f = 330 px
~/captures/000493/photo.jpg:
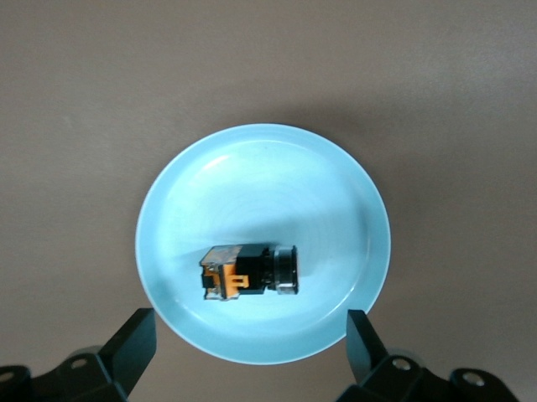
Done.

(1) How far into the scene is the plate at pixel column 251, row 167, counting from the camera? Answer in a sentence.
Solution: From the lens, the plate at pixel column 251, row 167 is about 236 mm away.
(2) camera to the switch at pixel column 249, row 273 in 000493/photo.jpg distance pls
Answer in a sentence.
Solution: The depth of the switch at pixel column 249, row 273 in 000493/photo.jpg is 218 mm.
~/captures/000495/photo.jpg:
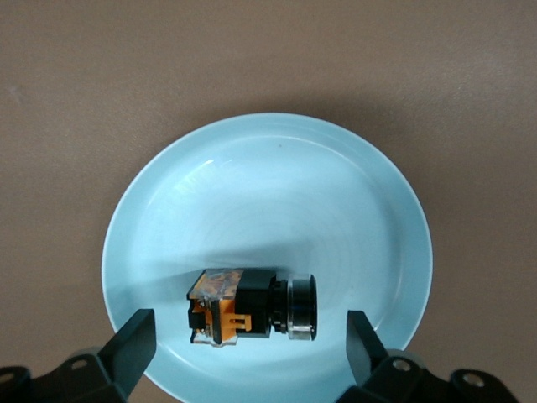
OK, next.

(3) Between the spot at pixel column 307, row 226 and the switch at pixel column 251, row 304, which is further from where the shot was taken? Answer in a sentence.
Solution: Comparing how far the switch at pixel column 251, row 304 and the spot at pixel column 307, row 226 are from the camera, the farther is the spot at pixel column 307, row 226.
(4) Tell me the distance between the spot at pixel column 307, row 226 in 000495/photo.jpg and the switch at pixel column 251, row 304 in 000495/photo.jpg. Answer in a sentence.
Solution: Between the spot at pixel column 307, row 226 in 000495/photo.jpg and the switch at pixel column 251, row 304 in 000495/photo.jpg, the distance is 56 mm.
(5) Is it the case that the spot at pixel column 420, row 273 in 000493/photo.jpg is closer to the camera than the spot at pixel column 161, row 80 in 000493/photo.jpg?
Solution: No
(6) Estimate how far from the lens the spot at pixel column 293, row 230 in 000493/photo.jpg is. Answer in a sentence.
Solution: Relative to the camera, the spot at pixel column 293, row 230 in 000493/photo.jpg sits at a depth of 248 mm.
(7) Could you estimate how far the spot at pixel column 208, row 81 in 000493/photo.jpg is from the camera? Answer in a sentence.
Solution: Seen from the camera, the spot at pixel column 208, row 81 in 000493/photo.jpg lies at a depth of 230 mm.
